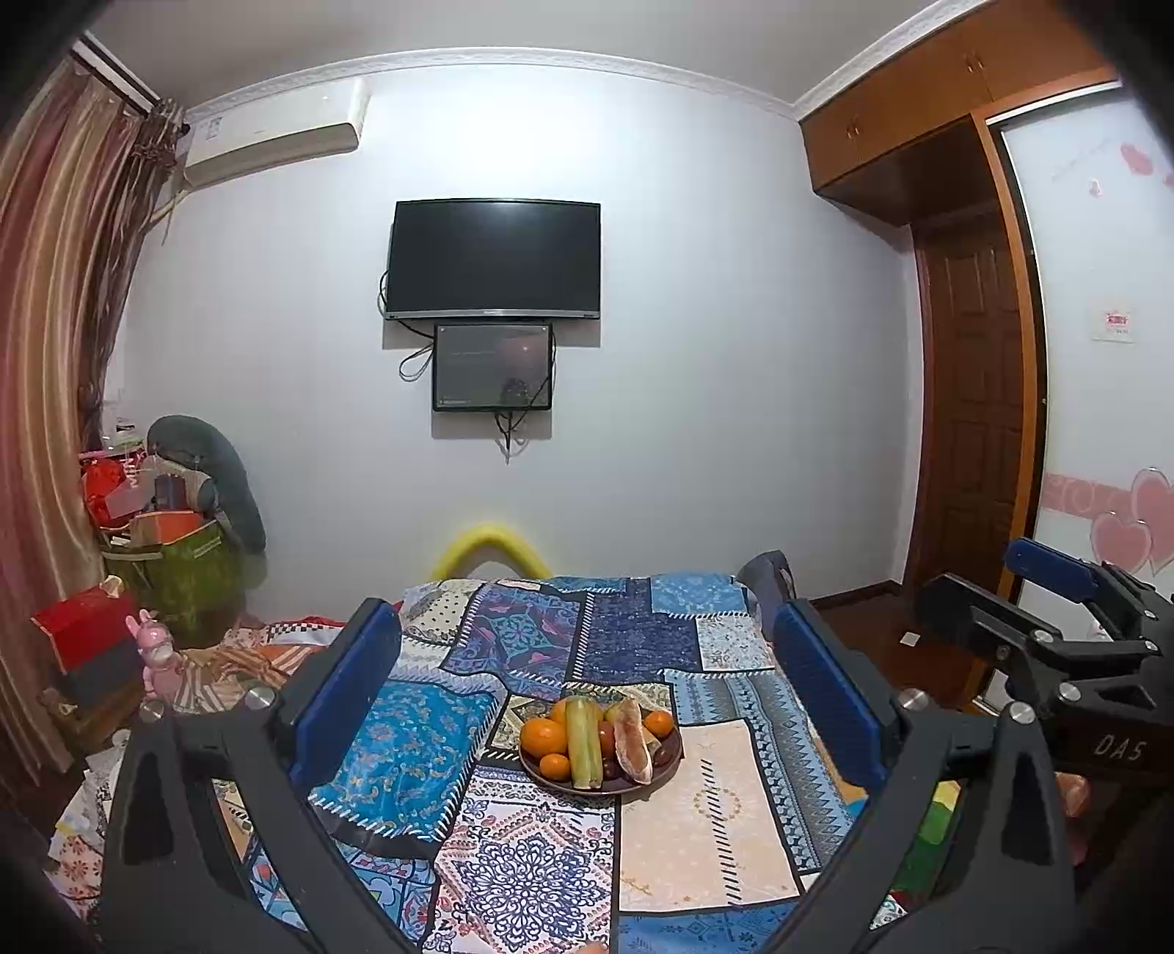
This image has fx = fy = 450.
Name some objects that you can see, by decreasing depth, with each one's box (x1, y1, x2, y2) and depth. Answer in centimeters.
1. yellow foam tube: [429, 523, 553, 580]; 157.4 cm
2. small black monitor: [432, 322, 553, 412]; 141.8 cm
3. black flat screen television: [386, 199, 600, 318]; 133.2 cm
4. orange fruit: [643, 710, 675, 739]; 48.6 cm
5. brown fruit plate: [519, 727, 683, 798]; 44.5 cm
6. orange fruit: [519, 718, 567, 760]; 44.0 cm
7. green banana: [565, 696, 603, 790]; 41.6 cm
8. orange fruit: [539, 753, 572, 782]; 40.9 cm

